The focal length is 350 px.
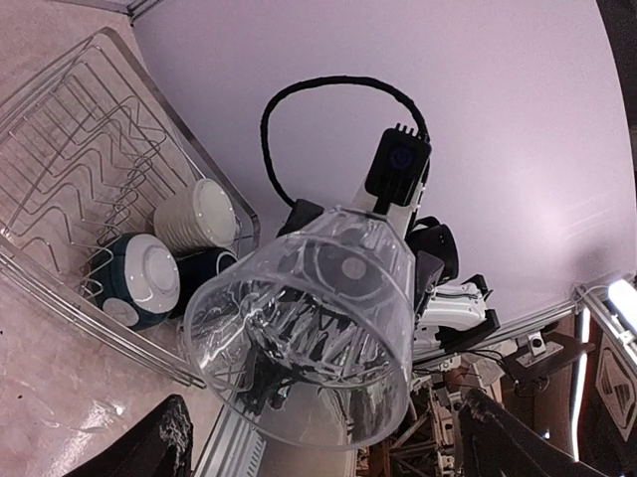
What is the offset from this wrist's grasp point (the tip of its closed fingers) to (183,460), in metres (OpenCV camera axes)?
(-0.041, 0.014, -0.010)

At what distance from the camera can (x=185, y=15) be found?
594 mm

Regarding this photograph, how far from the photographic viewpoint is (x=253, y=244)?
57.6cm

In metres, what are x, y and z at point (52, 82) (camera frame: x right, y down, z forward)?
(-0.359, -0.210, 0.343)

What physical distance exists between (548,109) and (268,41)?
0.576 metres

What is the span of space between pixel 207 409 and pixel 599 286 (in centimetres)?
90.3

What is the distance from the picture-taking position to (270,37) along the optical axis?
599 mm

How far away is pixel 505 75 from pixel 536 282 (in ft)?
1.565

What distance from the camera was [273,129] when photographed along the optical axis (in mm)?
671

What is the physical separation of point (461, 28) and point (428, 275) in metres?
0.568

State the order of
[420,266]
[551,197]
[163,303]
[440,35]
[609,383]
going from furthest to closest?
[609,383]
[551,197]
[440,35]
[163,303]
[420,266]

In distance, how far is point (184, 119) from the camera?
68.0 centimetres

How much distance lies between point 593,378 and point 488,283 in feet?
13.206

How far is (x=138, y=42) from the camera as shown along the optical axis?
0.621 meters

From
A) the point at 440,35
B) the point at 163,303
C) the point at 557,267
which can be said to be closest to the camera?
the point at 163,303

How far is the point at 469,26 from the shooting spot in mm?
539

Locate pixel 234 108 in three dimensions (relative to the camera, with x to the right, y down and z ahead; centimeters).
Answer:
(-17.1, -26.3, 66.2)

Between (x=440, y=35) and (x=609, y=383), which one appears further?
(x=609, y=383)

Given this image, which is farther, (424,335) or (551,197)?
(551,197)

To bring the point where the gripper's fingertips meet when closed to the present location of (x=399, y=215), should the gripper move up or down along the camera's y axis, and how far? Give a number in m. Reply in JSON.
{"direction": "up", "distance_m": 0.068}

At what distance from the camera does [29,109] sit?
304 mm

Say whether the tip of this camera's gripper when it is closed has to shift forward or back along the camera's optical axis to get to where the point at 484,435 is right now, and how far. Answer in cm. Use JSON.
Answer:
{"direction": "back", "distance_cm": 2.0}

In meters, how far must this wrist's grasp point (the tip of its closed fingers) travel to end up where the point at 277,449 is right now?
0.605

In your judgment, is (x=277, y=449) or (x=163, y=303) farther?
(x=277, y=449)

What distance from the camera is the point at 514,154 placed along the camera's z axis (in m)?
0.621

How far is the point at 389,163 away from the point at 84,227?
36.1 centimetres

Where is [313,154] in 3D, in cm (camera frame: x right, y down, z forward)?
(-1.3, -16.7, 68.1)
